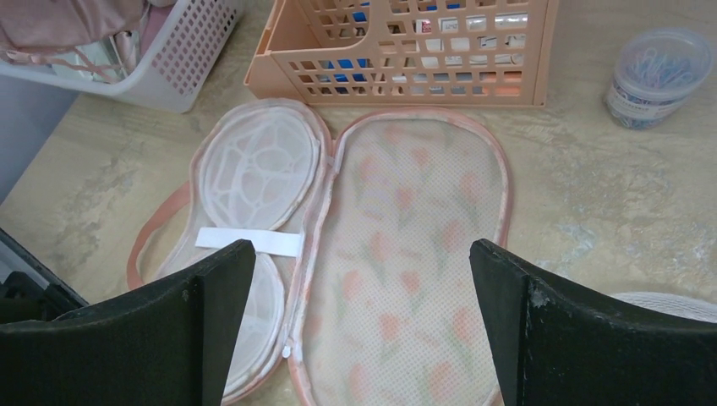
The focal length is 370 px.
Does dragging the white basket at 162,85 rightward take it away from the middle of the image?
(A) yes (B) no
-> B
Sorting detections by x descending, would the white basket at 162,85 come after or before an object sitting exactly at the image centre?
(A) before (B) after
-> B
